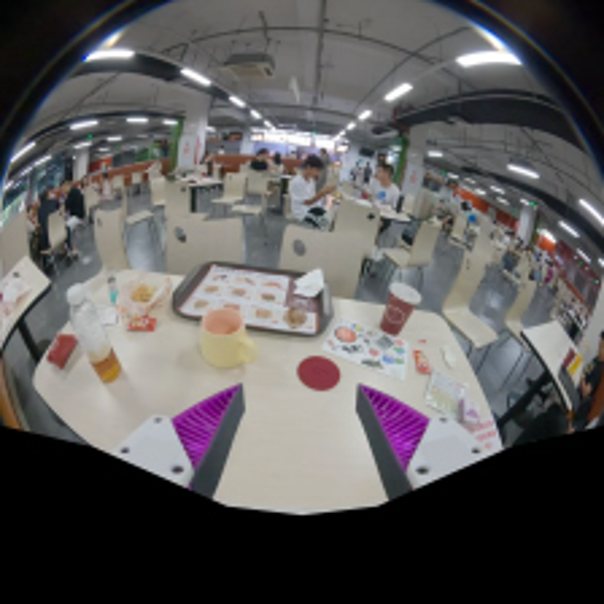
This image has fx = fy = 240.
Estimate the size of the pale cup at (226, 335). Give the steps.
True size ≈ 11.9 cm
Opposite edges: (226, 308), (226, 368)
Size in pixels = 368 − 308 = 60 px
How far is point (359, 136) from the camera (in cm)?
625.4
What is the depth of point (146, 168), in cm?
526.1
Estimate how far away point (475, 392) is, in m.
0.46
